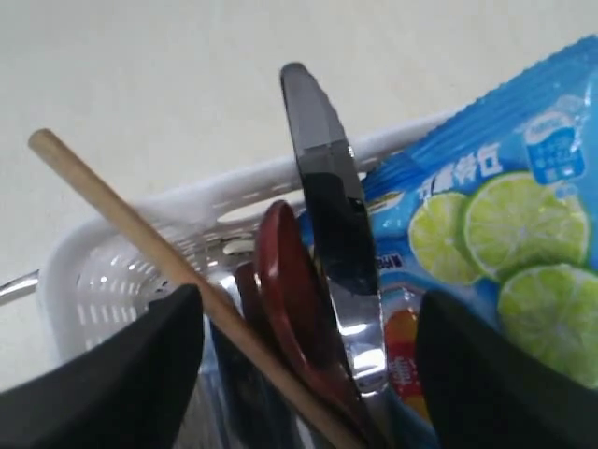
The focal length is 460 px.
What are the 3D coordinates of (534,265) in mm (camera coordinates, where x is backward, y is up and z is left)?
(-101, -13, -52)

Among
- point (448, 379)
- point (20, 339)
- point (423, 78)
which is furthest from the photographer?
point (423, 78)

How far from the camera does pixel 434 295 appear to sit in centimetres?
11.3

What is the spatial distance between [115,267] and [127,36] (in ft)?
0.440

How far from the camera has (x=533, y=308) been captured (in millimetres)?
103

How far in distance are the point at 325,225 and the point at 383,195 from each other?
0.026 meters

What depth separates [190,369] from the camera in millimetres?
109

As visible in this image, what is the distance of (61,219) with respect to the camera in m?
0.209

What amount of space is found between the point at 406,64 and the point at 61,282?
0.187 meters

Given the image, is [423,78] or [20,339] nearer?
[20,339]

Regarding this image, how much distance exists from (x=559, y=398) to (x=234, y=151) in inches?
6.85

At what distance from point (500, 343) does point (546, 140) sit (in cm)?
4.3

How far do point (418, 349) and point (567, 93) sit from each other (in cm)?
6.8

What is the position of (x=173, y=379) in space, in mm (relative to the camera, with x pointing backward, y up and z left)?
(-98, -37, 26)

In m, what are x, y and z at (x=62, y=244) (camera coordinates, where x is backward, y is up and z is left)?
(-0.120, -0.010, 0.061)

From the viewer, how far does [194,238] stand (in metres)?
0.153

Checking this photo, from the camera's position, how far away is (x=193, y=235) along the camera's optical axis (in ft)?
0.493

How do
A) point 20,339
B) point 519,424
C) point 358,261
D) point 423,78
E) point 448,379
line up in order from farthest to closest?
1. point 423,78
2. point 20,339
3. point 358,261
4. point 448,379
5. point 519,424

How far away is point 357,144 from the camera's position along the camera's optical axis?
0.434 feet

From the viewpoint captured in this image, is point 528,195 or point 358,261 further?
point 358,261

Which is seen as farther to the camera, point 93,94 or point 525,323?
point 93,94

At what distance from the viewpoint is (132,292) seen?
0.507 ft

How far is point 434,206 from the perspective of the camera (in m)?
0.121
